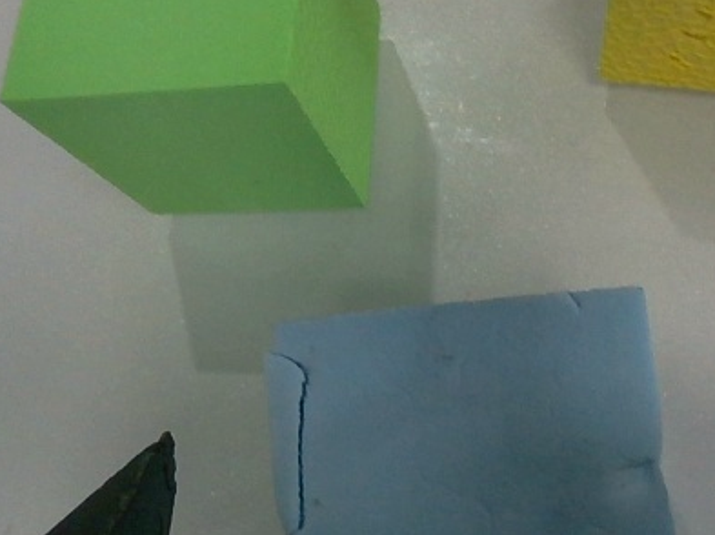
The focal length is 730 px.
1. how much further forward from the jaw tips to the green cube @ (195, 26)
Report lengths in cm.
Around 7.1 centimeters forward.
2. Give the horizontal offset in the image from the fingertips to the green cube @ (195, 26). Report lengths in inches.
Close to 1.8 inches to the left.
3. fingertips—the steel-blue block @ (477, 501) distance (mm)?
roughly 11 millimeters
